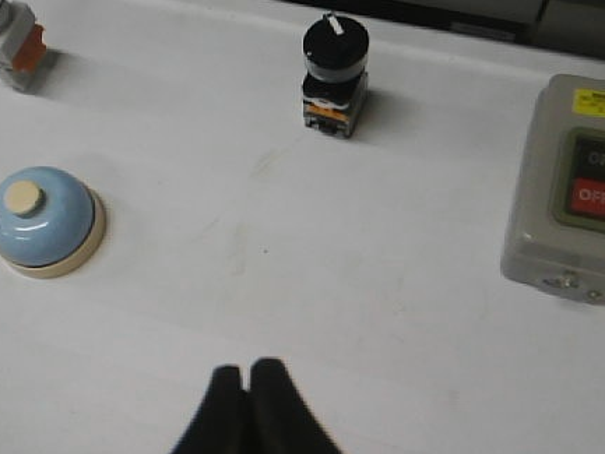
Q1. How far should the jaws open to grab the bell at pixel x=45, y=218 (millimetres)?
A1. Approximately 62 mm.

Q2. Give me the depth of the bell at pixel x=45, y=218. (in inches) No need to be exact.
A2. The depth is 15 in.

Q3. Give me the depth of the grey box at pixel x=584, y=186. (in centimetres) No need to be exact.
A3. I'd say 32 cm.

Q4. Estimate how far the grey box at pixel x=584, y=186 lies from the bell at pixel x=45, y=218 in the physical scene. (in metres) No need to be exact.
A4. I get 0.27 m.

